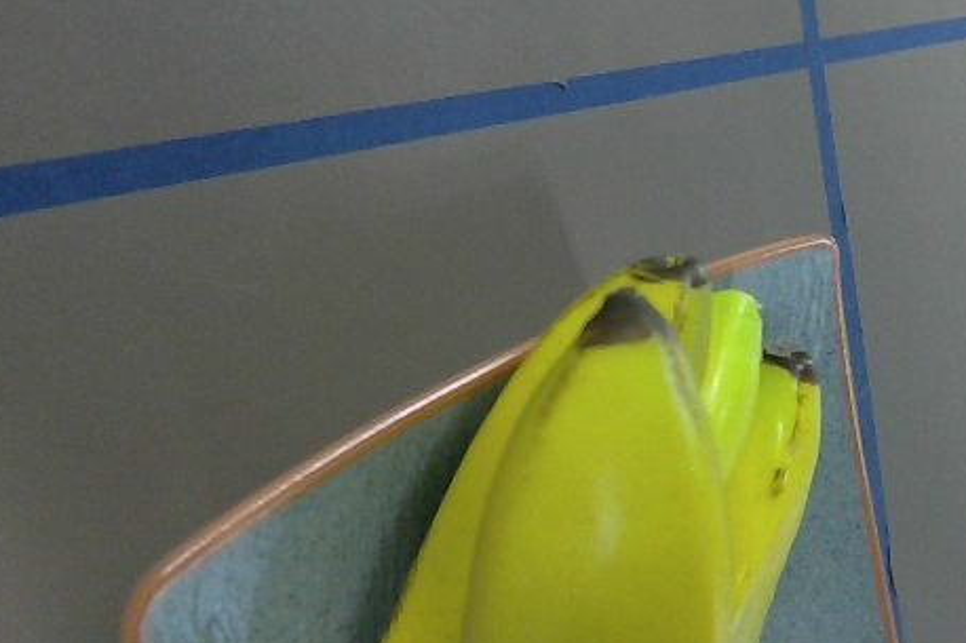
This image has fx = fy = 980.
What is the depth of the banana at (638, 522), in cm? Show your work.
Actual size ≈ 3.5 cm
Opposite edges: (484, 522), (726, 522)
Apparent size = 726 − 484 = 242 px
Depth = focal length × actual size ÷ apparent size = 980 × 3.5 ÷ 242 = 14.2 cm
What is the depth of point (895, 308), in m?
0.42
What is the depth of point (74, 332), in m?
0.21
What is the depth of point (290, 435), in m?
0.24
